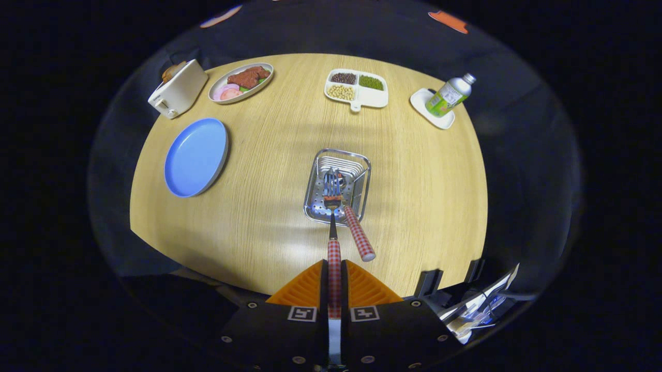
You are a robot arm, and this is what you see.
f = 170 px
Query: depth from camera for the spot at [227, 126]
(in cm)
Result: 31.2 centimeters
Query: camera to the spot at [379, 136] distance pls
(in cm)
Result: 32.8 centimeters
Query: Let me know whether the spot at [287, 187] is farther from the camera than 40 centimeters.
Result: No
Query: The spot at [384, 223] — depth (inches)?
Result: 11.6 inches
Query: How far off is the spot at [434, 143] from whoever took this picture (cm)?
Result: 33.6 centimeters
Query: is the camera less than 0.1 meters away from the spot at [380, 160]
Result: No
